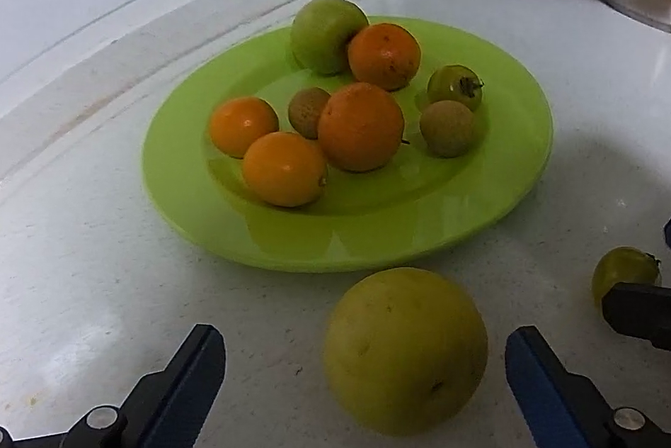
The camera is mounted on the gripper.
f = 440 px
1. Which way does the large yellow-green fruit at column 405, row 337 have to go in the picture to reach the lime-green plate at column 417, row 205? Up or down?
Up
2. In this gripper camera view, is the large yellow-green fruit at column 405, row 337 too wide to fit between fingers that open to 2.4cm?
Yes
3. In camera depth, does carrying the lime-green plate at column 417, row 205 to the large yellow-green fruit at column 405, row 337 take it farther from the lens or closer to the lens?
Closer
